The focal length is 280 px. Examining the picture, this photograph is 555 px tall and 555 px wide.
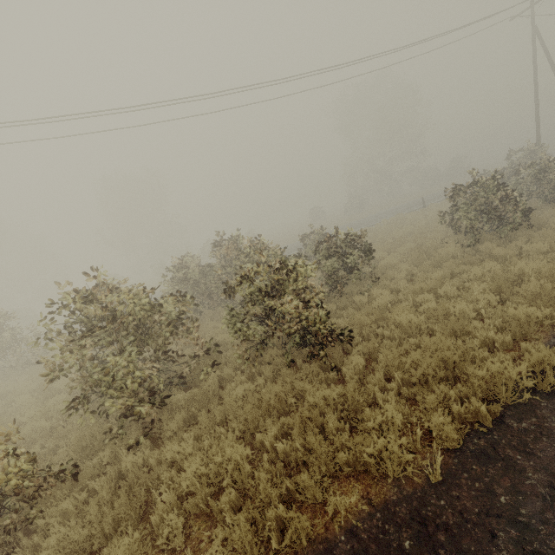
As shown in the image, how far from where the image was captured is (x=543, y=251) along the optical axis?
328 inches

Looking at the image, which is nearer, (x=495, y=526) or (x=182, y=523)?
(x=495, y=526)

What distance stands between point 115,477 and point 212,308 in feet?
30.3

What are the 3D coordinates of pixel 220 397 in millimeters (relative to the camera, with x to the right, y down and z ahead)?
(-1443, 3052, 7051)

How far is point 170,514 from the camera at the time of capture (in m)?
3.83

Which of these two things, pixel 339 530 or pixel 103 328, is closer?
pixel 339 530

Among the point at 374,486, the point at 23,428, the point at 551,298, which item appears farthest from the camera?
the point at 23,428

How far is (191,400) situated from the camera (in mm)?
6535

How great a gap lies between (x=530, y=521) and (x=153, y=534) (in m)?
4.87

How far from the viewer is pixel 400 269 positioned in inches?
442

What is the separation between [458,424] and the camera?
394 centimetres

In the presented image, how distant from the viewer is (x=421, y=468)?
3.84 m

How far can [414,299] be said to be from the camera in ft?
26.5

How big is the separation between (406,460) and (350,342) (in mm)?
3369

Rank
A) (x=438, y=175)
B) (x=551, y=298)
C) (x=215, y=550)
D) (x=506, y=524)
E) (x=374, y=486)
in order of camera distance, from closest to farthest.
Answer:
1. (x=506, y=524)
2. (x=215, y=550)
3. (x=374, y=486)
4. (x=551, y=298)
5. (x=438, y=175)

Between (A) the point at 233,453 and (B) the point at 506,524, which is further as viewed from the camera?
(A) the point at 233,453

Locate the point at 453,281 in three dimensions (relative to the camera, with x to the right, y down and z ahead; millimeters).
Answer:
(5550, 123, 8727)

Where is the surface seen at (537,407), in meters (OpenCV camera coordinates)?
(3.91, 1.95, 4.18)

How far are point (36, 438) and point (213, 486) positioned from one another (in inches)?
235

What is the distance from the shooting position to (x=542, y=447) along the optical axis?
143 inches
